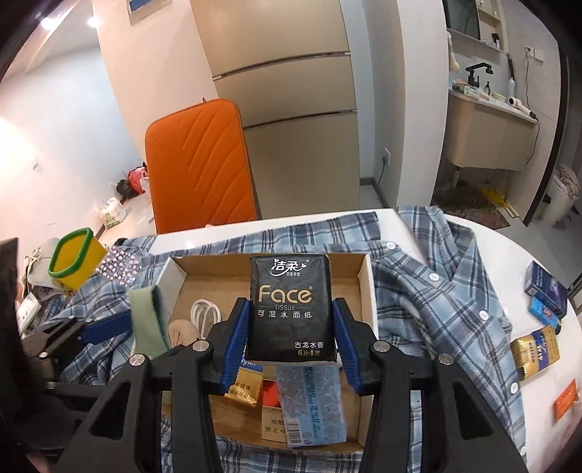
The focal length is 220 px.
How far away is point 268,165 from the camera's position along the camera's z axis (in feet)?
3.04

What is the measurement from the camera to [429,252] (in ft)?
0.80

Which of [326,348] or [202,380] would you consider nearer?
[202,380]

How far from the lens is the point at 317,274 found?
123 millimetres

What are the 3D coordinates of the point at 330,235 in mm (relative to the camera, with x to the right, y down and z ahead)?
(55, -14, 303)

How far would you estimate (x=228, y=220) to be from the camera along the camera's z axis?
0.54 m

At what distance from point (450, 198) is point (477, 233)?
143.7cm

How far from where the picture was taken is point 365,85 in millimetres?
1036

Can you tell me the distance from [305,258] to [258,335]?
5.0 cm

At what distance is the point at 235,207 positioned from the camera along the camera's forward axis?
50.0cm

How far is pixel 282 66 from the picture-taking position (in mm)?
610

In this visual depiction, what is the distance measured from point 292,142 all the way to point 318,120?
0.14 metres

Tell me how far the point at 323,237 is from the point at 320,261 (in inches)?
7.02

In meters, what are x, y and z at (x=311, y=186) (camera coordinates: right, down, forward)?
(0.097, -0.274, 1.005)

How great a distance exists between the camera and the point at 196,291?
0.27 m

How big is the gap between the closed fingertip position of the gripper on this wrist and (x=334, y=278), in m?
0.12

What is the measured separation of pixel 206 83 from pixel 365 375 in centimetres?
148.9

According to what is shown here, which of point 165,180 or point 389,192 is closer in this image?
point 165,180

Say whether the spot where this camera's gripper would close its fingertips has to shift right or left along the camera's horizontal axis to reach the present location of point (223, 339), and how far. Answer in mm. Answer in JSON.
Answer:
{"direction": "left", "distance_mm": 28}

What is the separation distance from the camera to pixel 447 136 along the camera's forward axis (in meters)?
0.89

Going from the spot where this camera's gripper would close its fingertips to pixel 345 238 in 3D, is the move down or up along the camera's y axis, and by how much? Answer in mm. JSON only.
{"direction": "up", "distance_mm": 46}

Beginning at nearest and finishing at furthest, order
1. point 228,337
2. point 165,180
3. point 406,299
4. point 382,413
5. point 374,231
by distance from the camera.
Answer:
point 382,413, point 228,337, point 406,299, point 374,231, point 165,180

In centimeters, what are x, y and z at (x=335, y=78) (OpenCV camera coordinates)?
(16.2, -61.2, 63.8)

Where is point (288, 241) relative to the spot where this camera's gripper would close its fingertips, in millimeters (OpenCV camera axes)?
(-4, -41, 174)

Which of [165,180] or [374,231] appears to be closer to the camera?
[374,231]

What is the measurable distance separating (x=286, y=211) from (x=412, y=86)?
874mm

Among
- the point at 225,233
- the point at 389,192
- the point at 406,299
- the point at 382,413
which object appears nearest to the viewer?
the point at 382,413
